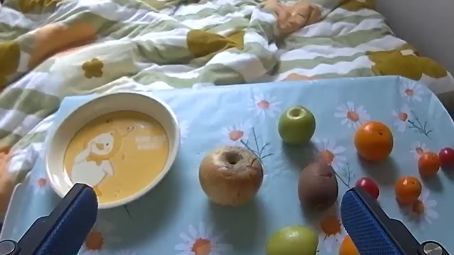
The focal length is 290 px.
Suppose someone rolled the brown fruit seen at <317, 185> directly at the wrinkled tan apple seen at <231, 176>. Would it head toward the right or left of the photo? left
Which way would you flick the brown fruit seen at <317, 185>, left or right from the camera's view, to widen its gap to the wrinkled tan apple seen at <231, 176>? right
